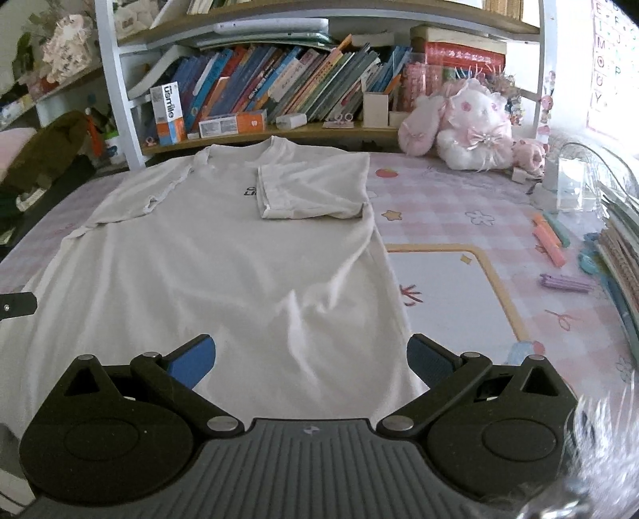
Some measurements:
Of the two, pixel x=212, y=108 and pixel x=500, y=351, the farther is pixel x=212, y=108.
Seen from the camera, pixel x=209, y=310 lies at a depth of 24.9 centimetres.
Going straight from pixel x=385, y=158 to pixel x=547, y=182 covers 30.2 centimetres.
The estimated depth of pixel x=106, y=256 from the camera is 32.7 centimetres.
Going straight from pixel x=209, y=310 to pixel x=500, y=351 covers 25.0 centimetres.
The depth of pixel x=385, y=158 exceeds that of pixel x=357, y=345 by 30.4 centimetres.
